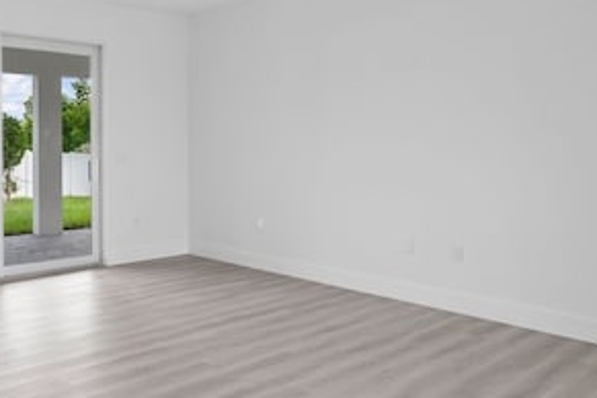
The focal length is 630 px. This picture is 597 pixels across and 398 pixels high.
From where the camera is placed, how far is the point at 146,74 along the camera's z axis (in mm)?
6472

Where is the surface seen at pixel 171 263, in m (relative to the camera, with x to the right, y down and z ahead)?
(-1.33, 0.66, 6.46)

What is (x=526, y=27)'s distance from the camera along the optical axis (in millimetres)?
4664

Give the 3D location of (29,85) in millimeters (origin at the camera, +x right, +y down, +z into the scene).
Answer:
(-2566, -1086, 5617)

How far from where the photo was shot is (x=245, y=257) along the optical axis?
6.52 m

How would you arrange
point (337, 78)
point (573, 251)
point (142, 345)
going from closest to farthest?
point (142, 345) < point (573, 251) < point (337, 78)

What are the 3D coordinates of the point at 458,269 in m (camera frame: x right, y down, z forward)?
(1.13, 0.51, 5.12)

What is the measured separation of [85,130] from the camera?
20.1 ft

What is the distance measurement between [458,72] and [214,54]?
106 inches

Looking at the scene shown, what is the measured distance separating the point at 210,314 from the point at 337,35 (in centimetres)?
268

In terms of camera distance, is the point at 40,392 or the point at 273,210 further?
the point at 273,210

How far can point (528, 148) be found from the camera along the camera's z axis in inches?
187

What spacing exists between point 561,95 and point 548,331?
157 centimetres

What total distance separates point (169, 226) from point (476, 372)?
3.88 meters

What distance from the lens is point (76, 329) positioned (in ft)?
13.5

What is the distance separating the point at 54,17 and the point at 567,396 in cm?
487

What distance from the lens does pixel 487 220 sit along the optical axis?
4969 mm

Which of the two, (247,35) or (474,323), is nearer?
(474,323)

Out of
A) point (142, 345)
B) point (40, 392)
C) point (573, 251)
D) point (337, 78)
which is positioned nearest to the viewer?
point (40, 392)

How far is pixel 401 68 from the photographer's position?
5.30 metres

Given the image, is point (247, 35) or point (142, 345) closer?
point (142, 345)

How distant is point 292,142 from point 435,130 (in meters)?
1.43

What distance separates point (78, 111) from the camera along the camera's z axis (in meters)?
6.07
